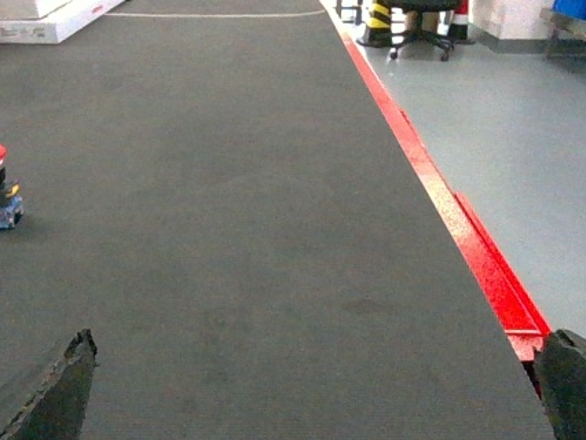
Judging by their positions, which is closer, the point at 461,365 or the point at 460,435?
the point at 460,435

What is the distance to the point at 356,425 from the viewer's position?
1.146 feet

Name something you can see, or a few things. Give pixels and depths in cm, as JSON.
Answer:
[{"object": "red strip", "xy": [475, 252], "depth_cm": 52.9}]

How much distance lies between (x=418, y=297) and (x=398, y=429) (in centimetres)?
13.6

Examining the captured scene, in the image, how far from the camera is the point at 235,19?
1.40 m

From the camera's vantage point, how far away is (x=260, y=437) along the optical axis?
33.7 cm

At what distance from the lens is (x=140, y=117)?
798 millimetres

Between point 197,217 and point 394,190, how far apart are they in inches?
8.81

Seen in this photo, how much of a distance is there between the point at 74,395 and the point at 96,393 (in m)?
0.30

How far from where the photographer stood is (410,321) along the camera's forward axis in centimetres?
43.4

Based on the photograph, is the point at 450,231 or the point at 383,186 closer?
the point at 450,231

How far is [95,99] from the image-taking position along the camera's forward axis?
0.86 metres

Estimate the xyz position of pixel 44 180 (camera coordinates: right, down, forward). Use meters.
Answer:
(-0.283, -0.044, 0.612)

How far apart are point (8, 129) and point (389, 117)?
0.55 meters

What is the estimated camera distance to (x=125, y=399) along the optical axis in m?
0.35

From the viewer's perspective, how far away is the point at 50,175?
0.63m

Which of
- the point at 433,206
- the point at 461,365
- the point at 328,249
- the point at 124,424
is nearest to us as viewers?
the point at 124,424

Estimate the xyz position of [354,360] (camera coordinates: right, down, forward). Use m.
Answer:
(0.043, 0.101, 0.395)
